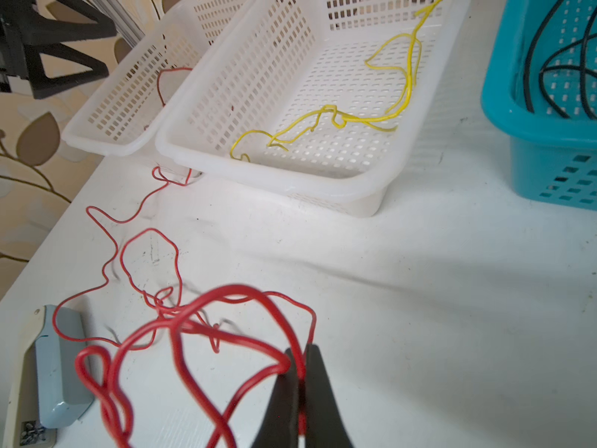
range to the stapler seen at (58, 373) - 27.4 centimeters
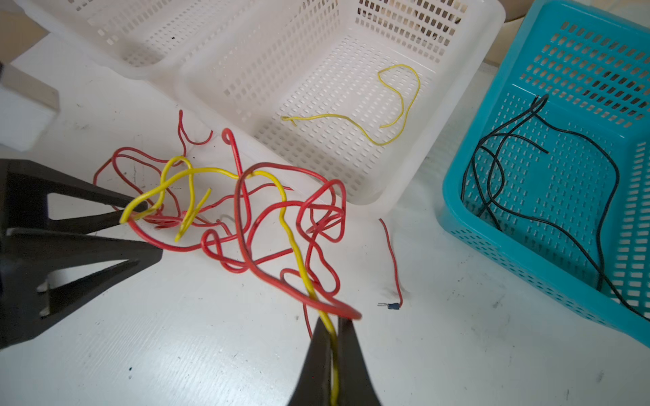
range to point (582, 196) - 31.3 centimeters
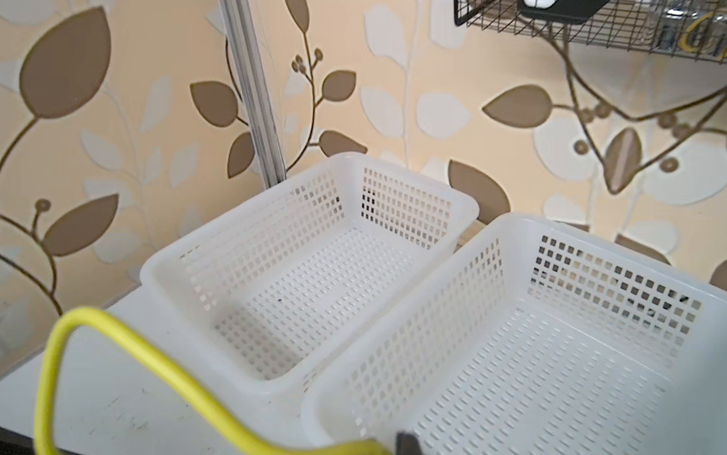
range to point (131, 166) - 65.7 centimeters
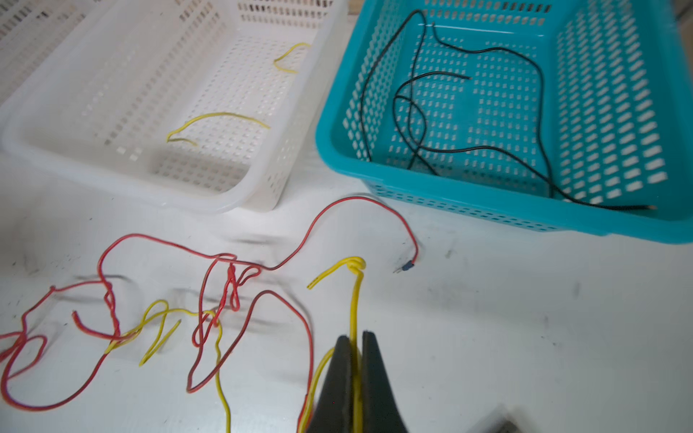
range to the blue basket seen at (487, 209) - 15.9 centimeters
